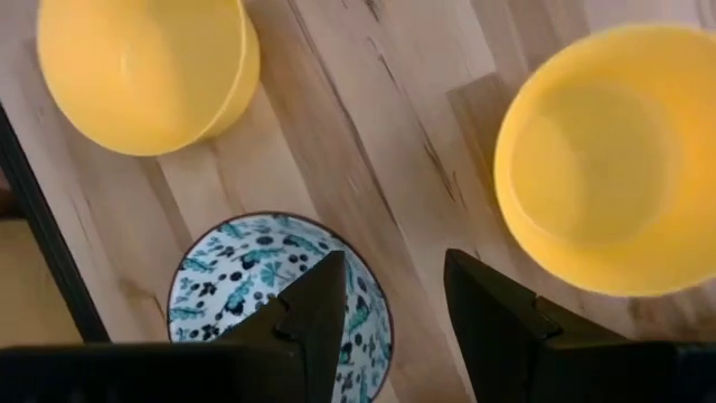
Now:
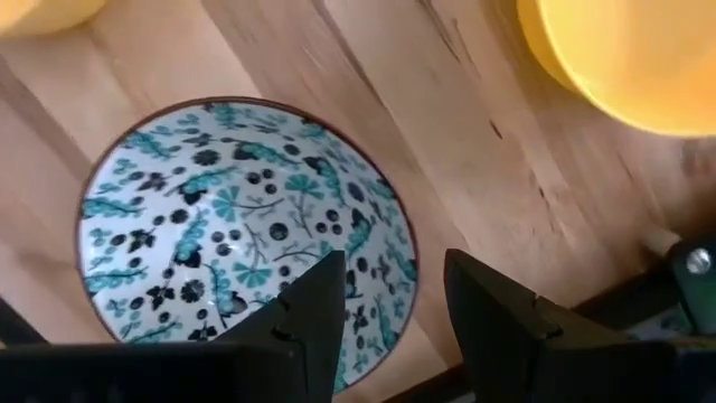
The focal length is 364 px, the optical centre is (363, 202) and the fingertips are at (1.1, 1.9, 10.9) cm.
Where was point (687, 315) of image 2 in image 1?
out of view
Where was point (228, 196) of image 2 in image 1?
[272, 268]
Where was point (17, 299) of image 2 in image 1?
[106, 311]
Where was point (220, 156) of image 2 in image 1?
[274, 240]
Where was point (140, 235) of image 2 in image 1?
[208, 286]
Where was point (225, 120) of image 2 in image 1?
[284, 224]
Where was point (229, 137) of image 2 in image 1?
[283, 231]
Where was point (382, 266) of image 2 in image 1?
[371, 344]
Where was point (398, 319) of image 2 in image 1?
[373, 387]
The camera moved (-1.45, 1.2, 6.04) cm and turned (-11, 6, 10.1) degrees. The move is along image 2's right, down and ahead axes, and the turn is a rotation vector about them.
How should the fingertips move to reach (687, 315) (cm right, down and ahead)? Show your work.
Same point in image 1: out of view, so can't triangulate
Depth by eye ≈ 16.5 cm
Right of the camera ≈ 14.9 cm
Down from the camera ≈ 5.2 cm
Offset = (right, down, depth) - fingertips = (14.9, 5.2, 16.5) - (1.1, 1.9, 10.9) = (13.8, 3.3, 5.6) cm
Would the fingertips close on that exact spot? no
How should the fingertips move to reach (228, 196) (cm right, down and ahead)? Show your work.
Same point in image 1: (272, 268)
Lens distortion: small
Corrected for the turn = (272, 268) rotated by (11, -6, -10.1) degrees = (240, 217)
Shift in y = 217 - 196 = 21 px
Pixels from centre = 217 - 202 = 15 px
Depth = (focal length · move down - pixels from centre · move ahead) / shift = (364 · 1.2 - 15 · 6.04) / 21 = (436.8 - 90.6) / 21 = 346.2 / 21 = 16.5 cm
Right of the camera = (x - centre x) · depth / focal length = (228 - 363) · 16.5 / 364 = -6.1 cm
Down from the camera = (y - centre y) · depth / focal length = (196 - 202) · 16.5 / 364 = -0.3 cm
Offset = (right, down, depth) - fingertips = (-6.1, -0.3, 16.5) - (1.1, 1.9, 10.9) = (-7.2, -2.2, 5.6) cm
Would the fingertips close on that exact spot? no
